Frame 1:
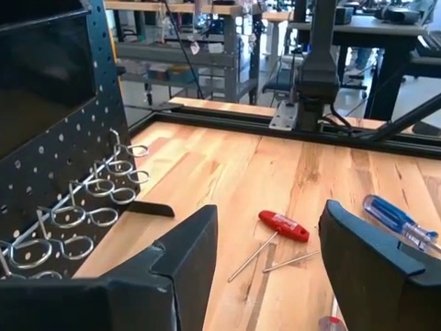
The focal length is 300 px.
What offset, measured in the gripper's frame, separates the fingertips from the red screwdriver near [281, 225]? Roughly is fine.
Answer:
right 4 centimetres, down 15 centimetres, forward 25 centimetres
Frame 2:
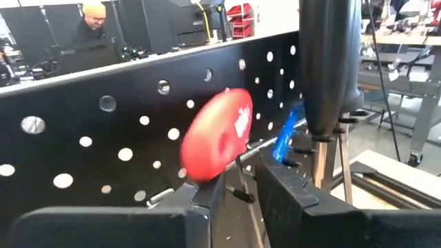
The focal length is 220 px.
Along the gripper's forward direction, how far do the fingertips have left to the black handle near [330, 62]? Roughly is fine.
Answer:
3 centimetres
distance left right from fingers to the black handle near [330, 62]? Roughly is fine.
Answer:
right 5 centimetres
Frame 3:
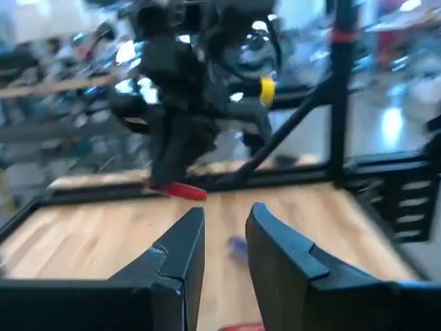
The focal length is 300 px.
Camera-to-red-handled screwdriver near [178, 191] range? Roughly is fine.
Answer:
31 centimetres
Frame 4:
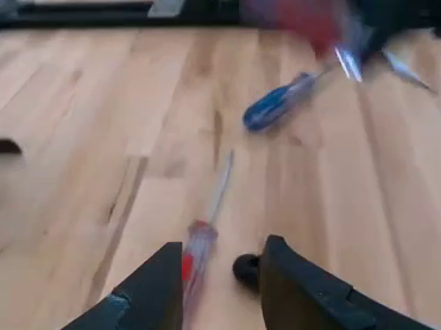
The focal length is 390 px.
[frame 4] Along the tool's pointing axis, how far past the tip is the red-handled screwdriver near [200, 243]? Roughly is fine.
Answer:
18 centimetres
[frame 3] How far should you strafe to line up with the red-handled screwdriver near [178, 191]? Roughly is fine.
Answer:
left 4 centimetres
